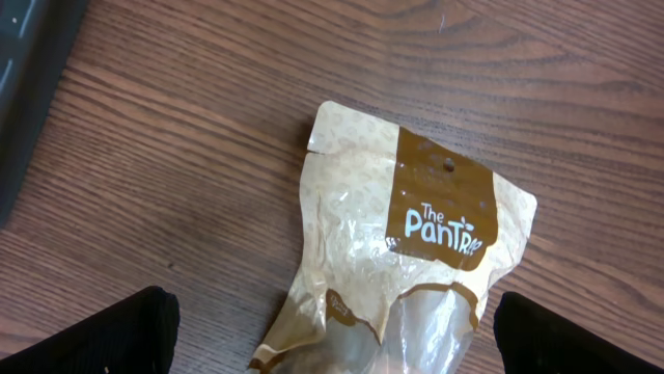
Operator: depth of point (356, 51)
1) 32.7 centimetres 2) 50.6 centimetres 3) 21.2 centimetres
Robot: 3
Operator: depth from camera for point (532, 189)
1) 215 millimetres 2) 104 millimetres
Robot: 1
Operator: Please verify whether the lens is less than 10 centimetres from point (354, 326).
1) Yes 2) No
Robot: 2
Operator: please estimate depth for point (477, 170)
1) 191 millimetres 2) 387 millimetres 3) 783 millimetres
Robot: 1
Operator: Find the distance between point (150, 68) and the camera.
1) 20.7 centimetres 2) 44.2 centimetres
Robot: 1
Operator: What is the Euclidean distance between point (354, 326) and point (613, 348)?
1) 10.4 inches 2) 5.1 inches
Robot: 2
